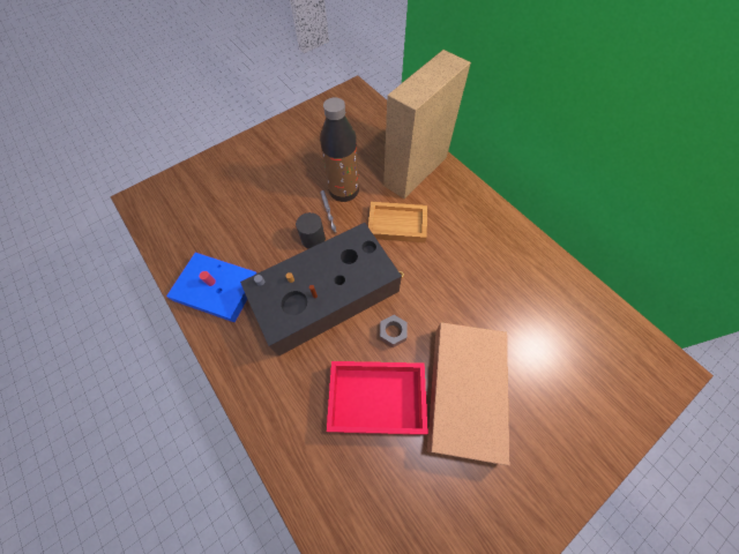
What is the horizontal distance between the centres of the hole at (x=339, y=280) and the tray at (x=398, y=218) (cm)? 16 cm.
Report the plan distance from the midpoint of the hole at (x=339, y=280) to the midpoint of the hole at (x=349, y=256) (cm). 4 cm.
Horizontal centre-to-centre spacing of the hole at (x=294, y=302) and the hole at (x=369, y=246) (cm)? 14 cm.
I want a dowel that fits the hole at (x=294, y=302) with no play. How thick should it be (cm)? 4 cm.
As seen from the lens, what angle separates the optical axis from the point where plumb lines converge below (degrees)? 26°.
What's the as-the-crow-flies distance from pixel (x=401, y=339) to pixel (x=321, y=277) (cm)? 14 cm.
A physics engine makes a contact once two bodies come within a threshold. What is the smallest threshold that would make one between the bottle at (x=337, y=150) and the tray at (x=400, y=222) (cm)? 4 cm.
